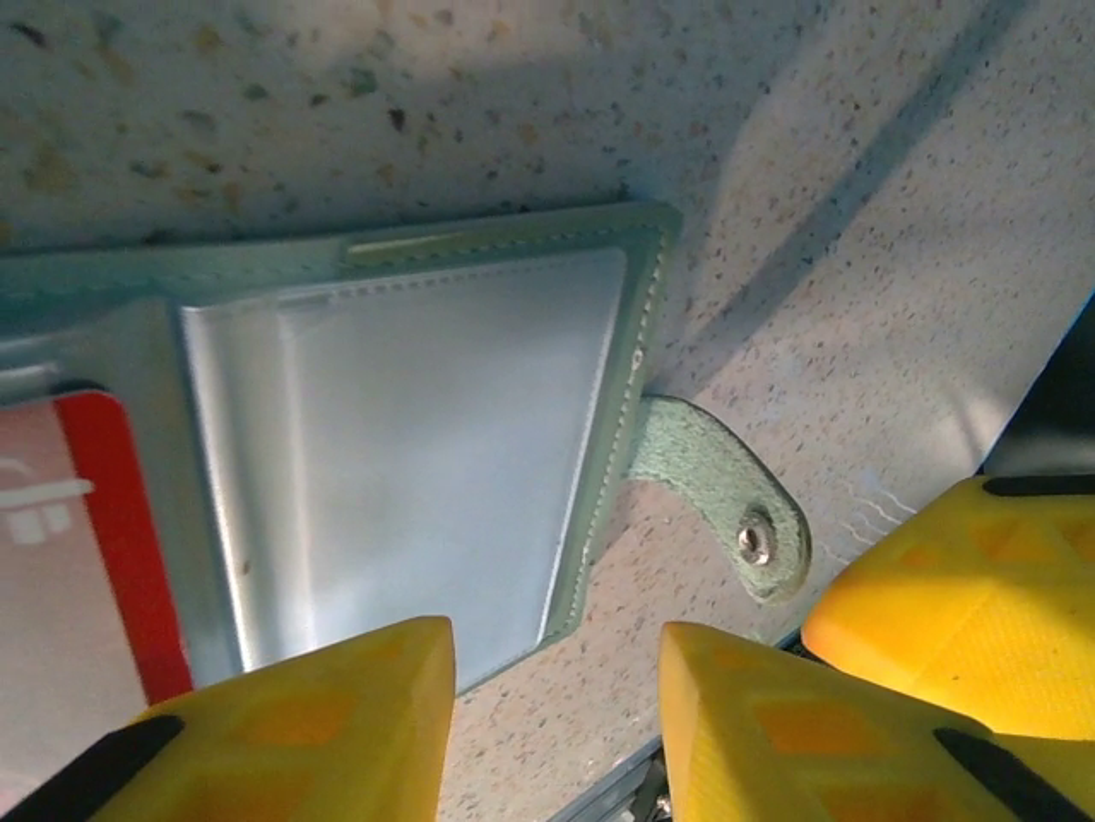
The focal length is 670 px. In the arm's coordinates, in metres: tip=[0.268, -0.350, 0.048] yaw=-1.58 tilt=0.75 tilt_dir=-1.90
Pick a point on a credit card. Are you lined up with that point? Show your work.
Credit card: pixel (77, 567)
Where the gripper would land, going straight down: (445, 538)
Gap right in the image ≈ -0.042 m
Gap up in the image ≈ 0.032 m, ignoring height (the point only appears below the landing spot because of the viewpoint)
Image right, in the arm's axes = (cos(yaw), sin(yaw)) = (cos(-1.58), sin(-1.58)) = (-0.009, -1.000)
Image up, in the arm's axes = (-sin(yaw), cos(yaw)) = (1.000, -0.009)
Move = gap right × image right + gap up × image up = -0.042 × (-0.009, -1.000) + 0.032 × (1.000, -0.009) = (0.032, 0.042) m
Target = tip + move = (0.268, -0.350) + (0.032, 0.042) = (0.300, -0.308) m
Length of the move = √(0.032² + 0.042²) = 0.053 m
Lined up (within 0.02 m)? 0.053 ≥ 0.02, so no
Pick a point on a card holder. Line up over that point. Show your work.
Card holder: pixel (413, 430)
Where the gripper would land, going straight down: (445, 538)
Gap right in the image ≈ -0.002 m
Gap up in the image ≈ 0.025 m
Image right, in the arm's axes = (cos(yaw), sin(yaw)) = (cos(-1.58), sin(-1.58)) = (-0.009, -1.000)
Image up, in the arm's axes = (-sin(yaw), cos(yaw)) = (1.000, -0.009)
Move = gap right × image right + gap up × image up = -0.002 × (-0.009, -1.000) + 0.025 × (1.000, -0.009) = (0.025, 0.002) m
Target = tip + move = (0.268, -0.350) + (0.025, 0.002) = (0.293, -0.348) m
Length of the move = √(0.025² + 0.002²) = 0.025 m
Already lined up (within 0.02 m)? 0.025 ≥ 0.02, so no
